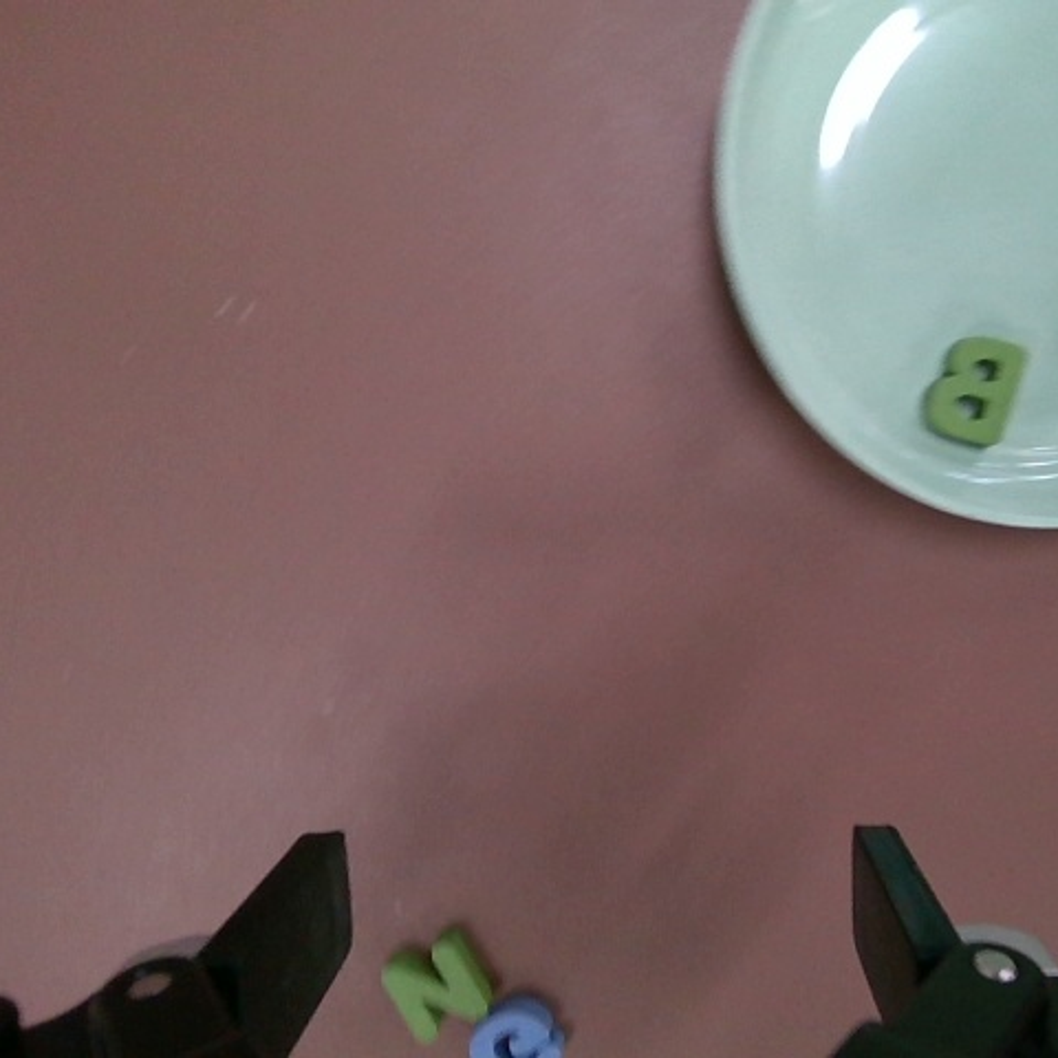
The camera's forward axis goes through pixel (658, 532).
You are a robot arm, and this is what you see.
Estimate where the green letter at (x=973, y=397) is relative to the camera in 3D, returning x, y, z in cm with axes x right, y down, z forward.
(9.7, -4.1, 26.1)
